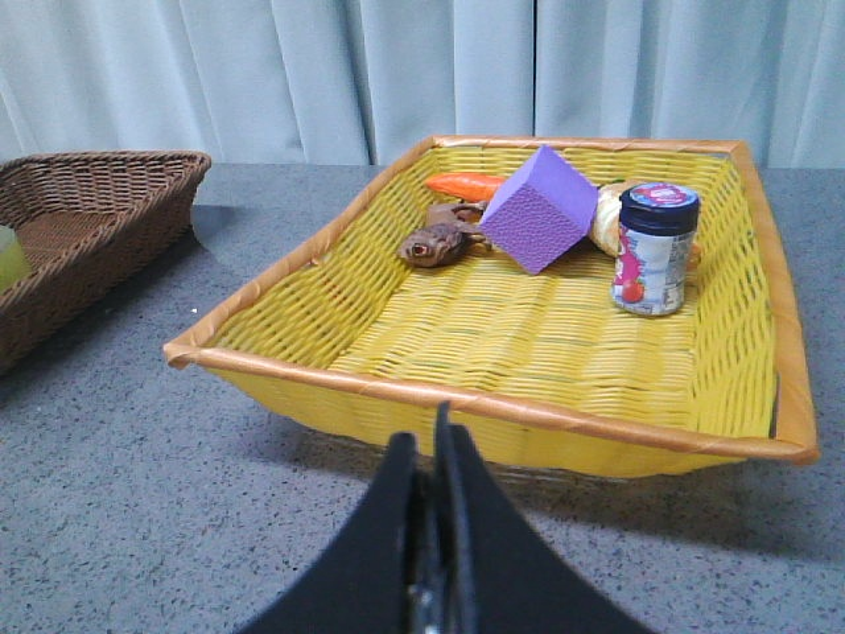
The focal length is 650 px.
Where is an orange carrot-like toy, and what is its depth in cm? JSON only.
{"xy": [470, 185], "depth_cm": 56.2}
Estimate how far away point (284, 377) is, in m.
0.298
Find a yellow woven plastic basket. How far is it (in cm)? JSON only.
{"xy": [350, 340], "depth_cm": 43.7}
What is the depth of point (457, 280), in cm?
50.9
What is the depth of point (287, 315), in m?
0.401
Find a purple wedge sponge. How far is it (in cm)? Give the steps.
Pixel: (541, 210)
Endpoints: (506, 250), (579, 171)
Size in pixels = sqrt((579 - 506)^2 + (250 - 171)^2) = 108 px
Actual size ≈ 7.9 cm
Distance from the camera = focal length * actual size / size in pixels = 650 * 7.9 / 108 = 47.5 cm
